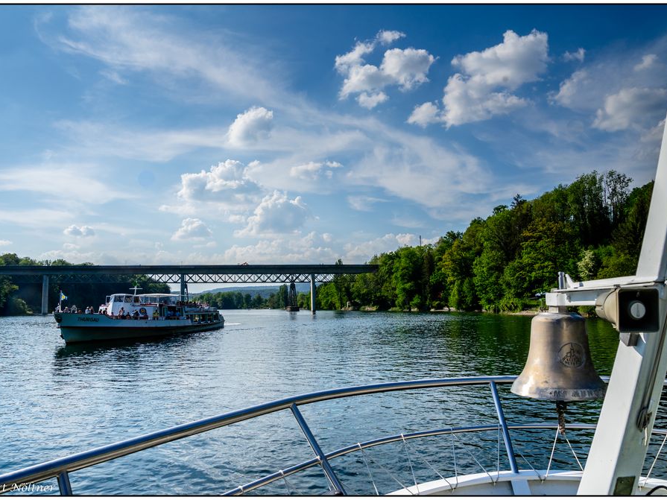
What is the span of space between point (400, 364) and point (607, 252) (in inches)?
1878

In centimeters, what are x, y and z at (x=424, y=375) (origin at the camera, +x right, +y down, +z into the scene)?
(418, 576, 2506)

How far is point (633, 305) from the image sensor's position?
211cm

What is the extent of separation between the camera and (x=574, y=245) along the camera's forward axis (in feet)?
247

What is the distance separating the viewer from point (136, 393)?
878 inches

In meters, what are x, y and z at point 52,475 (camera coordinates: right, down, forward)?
(-1.06, 0.85, 2.03)

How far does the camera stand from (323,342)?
1702 inches

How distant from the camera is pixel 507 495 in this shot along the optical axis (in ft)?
13.6

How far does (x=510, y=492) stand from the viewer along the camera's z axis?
4165 mm

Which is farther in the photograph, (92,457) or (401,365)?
(401,365)

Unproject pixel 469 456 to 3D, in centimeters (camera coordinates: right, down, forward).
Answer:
(321, 486, 1284)

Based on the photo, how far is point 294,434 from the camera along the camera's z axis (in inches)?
592

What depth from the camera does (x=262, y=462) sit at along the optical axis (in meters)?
12.7

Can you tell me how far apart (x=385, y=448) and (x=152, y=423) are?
7946mm

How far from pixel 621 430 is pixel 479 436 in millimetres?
13050

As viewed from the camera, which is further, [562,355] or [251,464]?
[251,464]

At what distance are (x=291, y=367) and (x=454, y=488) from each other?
84.9ft

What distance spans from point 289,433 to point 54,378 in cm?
1700

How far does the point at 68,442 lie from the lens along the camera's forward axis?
50.4ft

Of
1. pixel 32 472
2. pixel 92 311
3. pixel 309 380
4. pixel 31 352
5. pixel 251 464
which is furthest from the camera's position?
pixel 92 311

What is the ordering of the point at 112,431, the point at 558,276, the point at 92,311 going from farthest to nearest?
1. the point at 92,311
2. the point at 112,431
3. the point at 558,276

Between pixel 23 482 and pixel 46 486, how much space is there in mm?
912

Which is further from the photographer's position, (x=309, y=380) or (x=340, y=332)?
(x=340, y=332)
